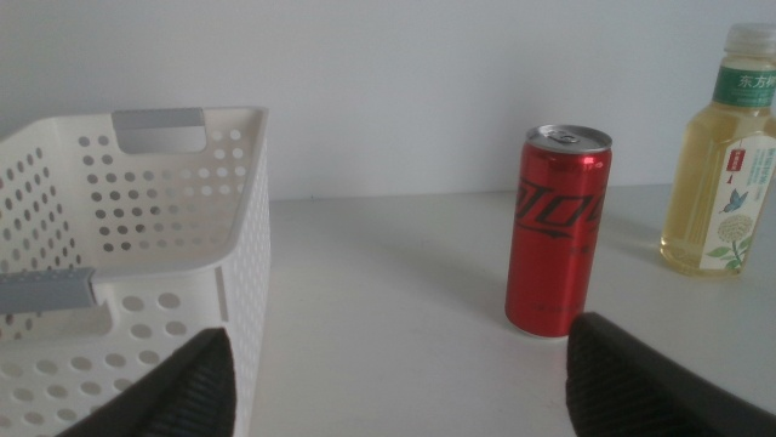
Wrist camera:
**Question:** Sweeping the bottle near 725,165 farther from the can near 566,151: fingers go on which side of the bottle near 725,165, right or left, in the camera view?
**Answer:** Left

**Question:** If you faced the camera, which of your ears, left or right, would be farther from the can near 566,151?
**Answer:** Right

